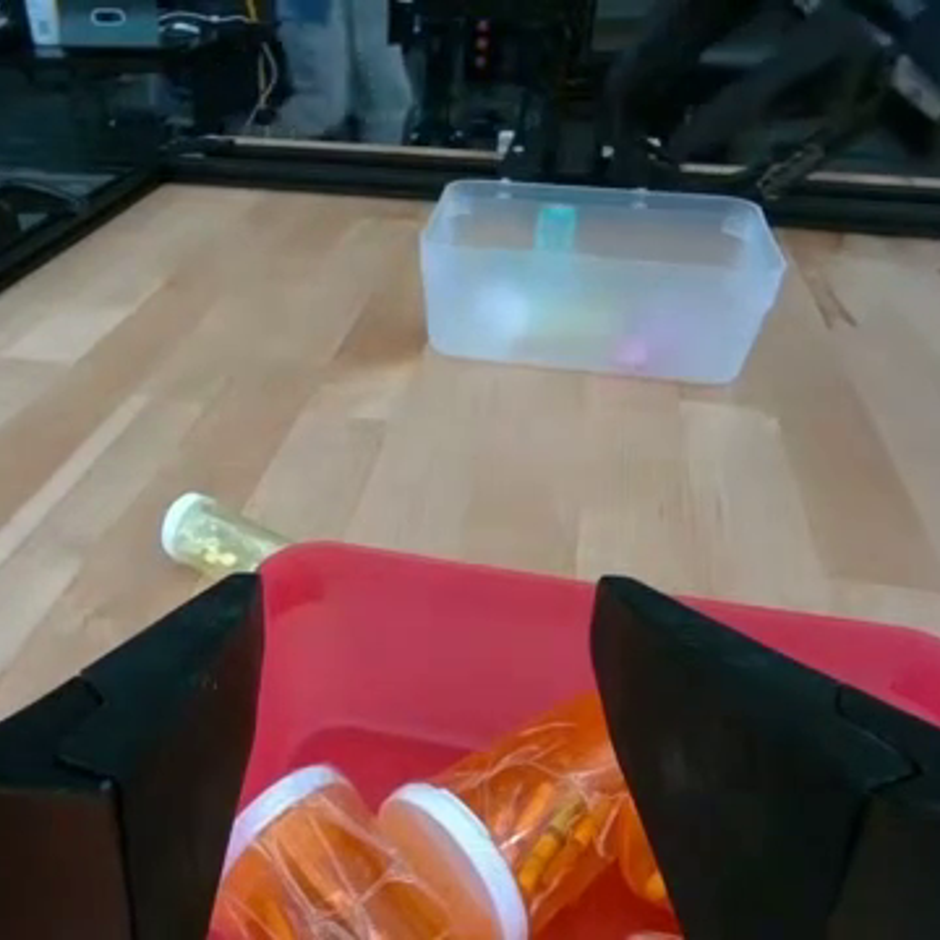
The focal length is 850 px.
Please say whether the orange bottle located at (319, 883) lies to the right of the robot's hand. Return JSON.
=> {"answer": false}
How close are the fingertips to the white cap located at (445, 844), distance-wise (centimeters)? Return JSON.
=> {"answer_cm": 9.7}
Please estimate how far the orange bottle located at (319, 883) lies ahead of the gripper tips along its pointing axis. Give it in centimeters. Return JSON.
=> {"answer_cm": 4.4}
